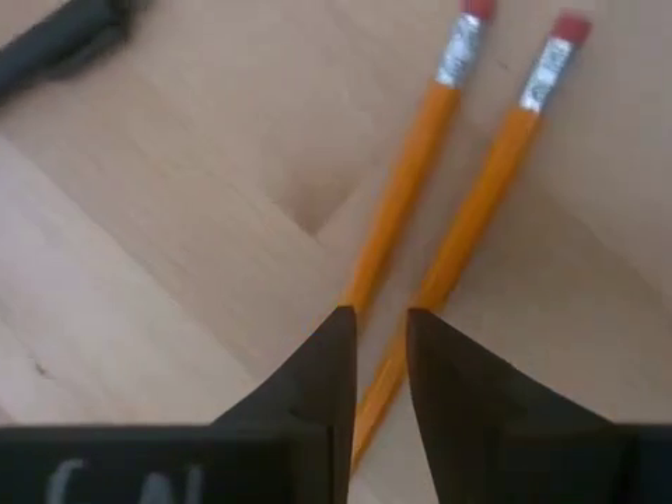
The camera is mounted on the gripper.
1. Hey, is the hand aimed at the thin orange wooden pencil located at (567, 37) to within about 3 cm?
No.
